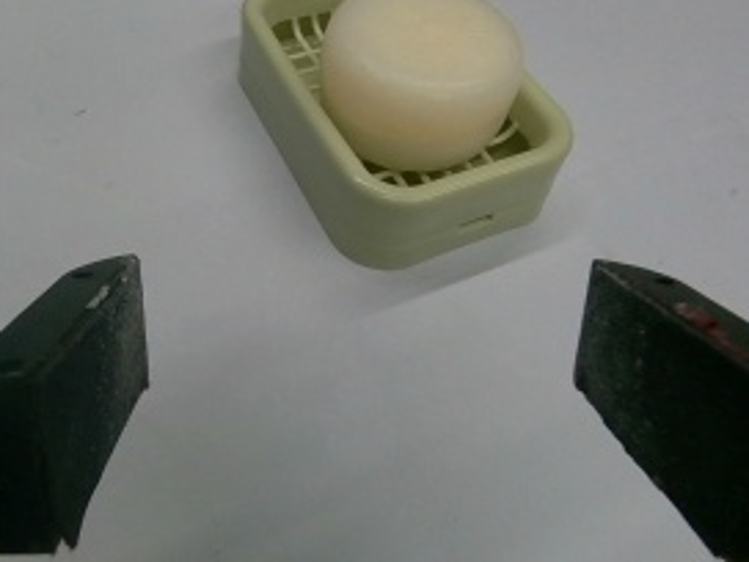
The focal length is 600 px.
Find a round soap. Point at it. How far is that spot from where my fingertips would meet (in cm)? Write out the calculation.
Where the fingertips would meet: at (354, 299), depth ≈ 11.4 cm
Round soap: at (422, 45), depth ≈ 18.6 cm
Forward = object depth − fingertip depth = 18.6 − 11.4 = 7.2 cm
Right of the fingertips ≈ 2.8 cm
Down from the fingertips ≈ -7.4 cm
Total distance = √(forward² + right² + down²) = √(7.2² + 2.8² + (-7.4)²) = 10.7 cm
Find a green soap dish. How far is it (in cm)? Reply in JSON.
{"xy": [397, 216], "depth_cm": 18.2}
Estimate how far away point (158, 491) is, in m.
0.157
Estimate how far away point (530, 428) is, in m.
0.174
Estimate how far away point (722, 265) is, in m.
0.213
